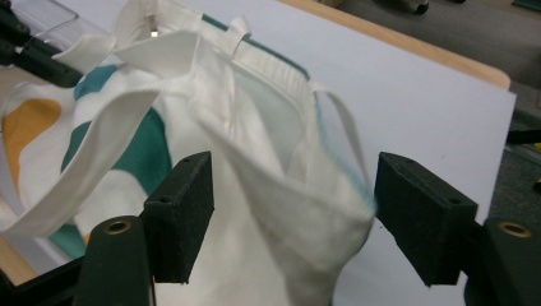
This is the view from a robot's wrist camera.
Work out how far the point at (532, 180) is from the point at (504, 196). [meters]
0.157 metres
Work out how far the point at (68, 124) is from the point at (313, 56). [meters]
0.313 metres
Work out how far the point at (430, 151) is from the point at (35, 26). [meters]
0.581 metres
